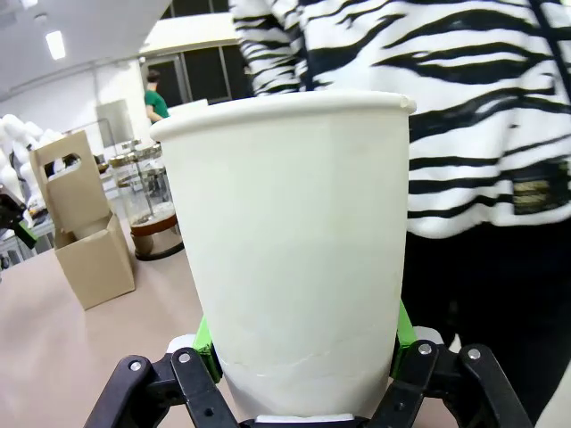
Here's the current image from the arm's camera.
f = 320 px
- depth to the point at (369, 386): 99 mm.
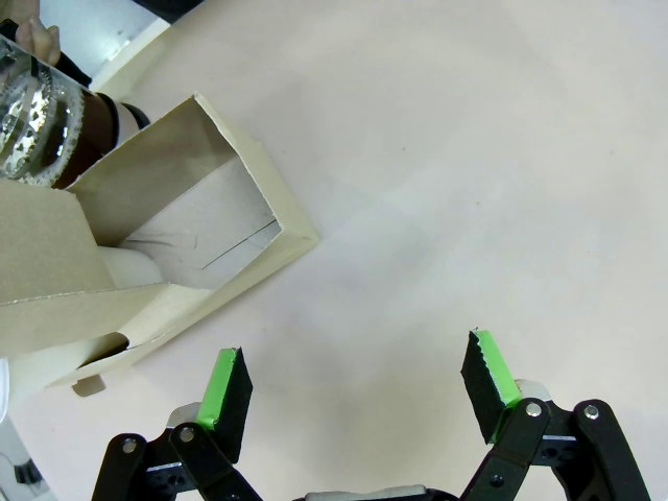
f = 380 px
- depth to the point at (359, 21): 246 mm.
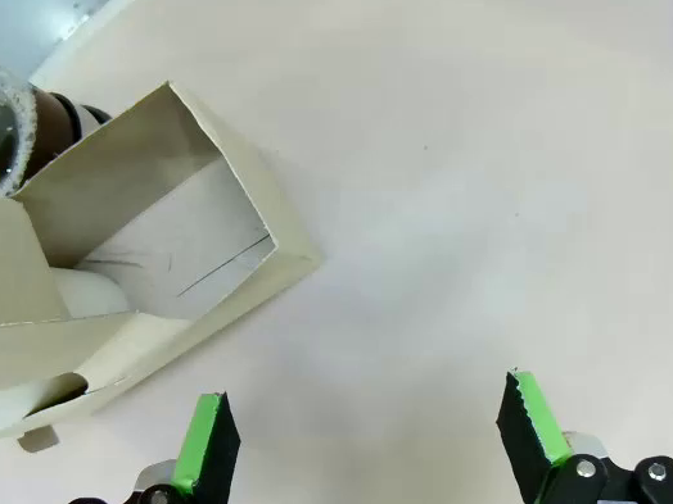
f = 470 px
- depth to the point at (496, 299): 226 mm.
